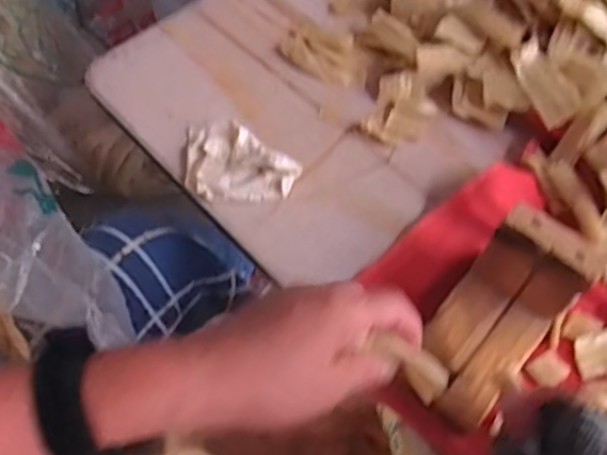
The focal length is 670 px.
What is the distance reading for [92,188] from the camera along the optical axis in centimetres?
96.7

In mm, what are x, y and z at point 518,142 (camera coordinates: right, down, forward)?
(162, -64, 506)

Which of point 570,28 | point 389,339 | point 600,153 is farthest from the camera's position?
point 570,28

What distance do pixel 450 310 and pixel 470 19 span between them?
0.24 meters

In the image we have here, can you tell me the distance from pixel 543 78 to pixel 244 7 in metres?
0.25

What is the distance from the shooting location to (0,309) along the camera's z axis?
431 millimetres

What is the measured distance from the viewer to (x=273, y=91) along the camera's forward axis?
0.52 meters

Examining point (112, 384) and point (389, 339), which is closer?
point (112, 384)

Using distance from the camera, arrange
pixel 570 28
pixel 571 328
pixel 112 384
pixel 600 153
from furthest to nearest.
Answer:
pixel 570 28 > pixel 600 153 > pixel 571 328 > pixel 112 384

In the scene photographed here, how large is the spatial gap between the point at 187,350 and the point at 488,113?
0.31 meters

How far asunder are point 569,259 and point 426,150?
0.517 feet

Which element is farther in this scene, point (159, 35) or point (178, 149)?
point (159, 35)

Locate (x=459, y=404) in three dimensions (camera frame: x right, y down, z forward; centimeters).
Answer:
(9.2, 10.5, 39.7)

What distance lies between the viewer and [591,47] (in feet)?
1.68

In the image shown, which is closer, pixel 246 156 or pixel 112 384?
pixel 112 384

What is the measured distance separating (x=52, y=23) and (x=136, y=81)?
1.582 ft

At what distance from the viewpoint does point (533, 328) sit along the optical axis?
0.42 meters

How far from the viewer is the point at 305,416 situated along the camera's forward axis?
327 mm

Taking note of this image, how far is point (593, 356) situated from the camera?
420mm

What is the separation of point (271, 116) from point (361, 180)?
87 millimetres

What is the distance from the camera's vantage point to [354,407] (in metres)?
0.67

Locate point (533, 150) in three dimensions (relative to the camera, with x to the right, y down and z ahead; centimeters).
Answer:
(16.8, -5.6, 49.2)

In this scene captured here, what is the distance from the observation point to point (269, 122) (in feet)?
1.67
